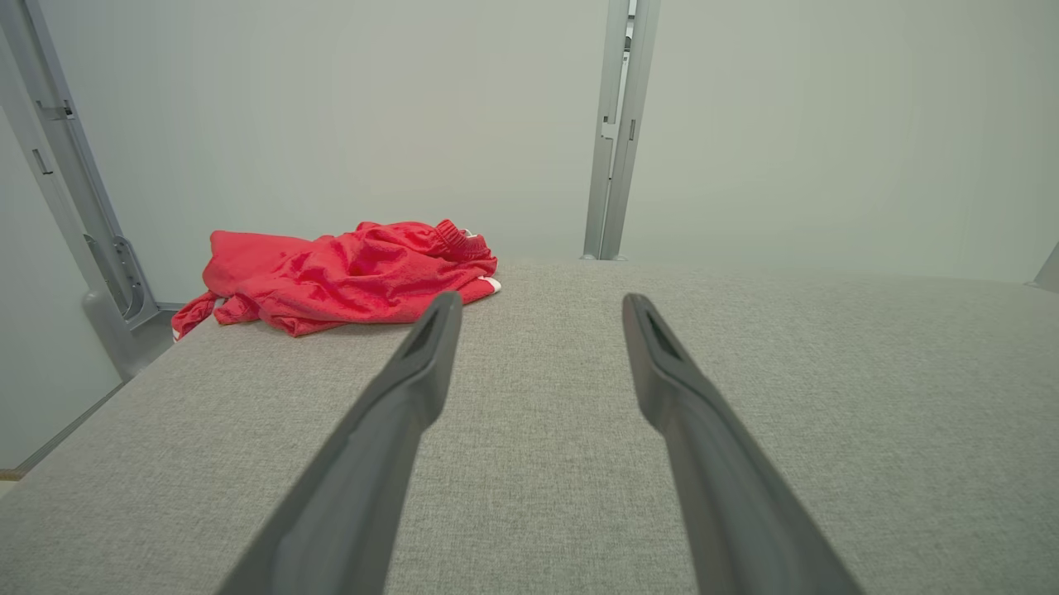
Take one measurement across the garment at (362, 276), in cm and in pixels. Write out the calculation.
Real span: about 31.7 cm
Opposite edges: (207, 286), (495, 269)
Span in the image = sqrt((495 - 207)^2 + (286 - 269)^2) = 289 px
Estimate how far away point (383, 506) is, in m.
0.063
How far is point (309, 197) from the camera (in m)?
0.775
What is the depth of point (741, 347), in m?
0.330
